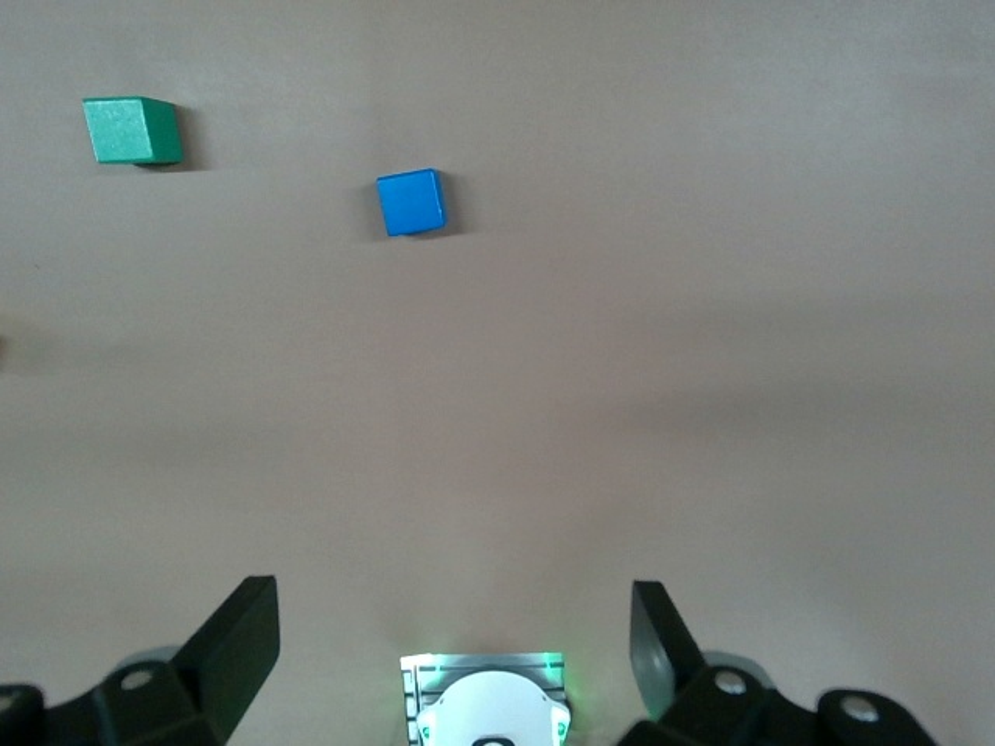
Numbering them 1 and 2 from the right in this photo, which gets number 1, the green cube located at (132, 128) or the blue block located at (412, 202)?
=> the blue block
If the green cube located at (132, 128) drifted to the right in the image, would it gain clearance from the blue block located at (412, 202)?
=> no
